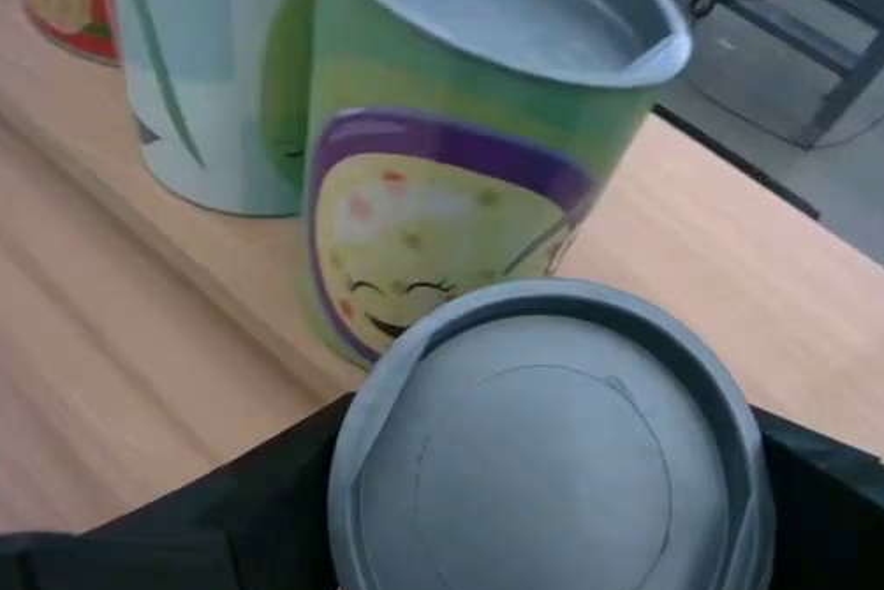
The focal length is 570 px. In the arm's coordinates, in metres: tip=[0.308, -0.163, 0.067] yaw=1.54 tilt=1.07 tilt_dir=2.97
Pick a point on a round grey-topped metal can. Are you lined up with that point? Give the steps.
Round grey-topped metal can: pixel (548, 502)
Going straight down, the gripper lands at: (544, 411)
Error right in the image ≈ -0.006 m
Error up in the image ≈ -0.025 m
Image right, in the arm's axes = (cos(yaw), sin(yaw)) = (cos(1.54), sin(1.54)) = (0.031, 1.000)
Image up, in the arm's axes = (-sin(yaw), cos(yaw)) = (-1.000, 0.031)
Move = error right * image right + error up * image up = -0.006 * (0.031, 1.000) + (-0.025) * (-1.000, 0.031) = (0.025, -0.007) m
Goal = tip + move = (0.308, -0.163) + (0.025, -0.007) = (0.333, -0.170) m
Distance to move = sqrt(0.025^2 + (-0.007)^2) = 0.026 m
Lined up (within 0.02 m)? 0.026 >= 0.02, so no
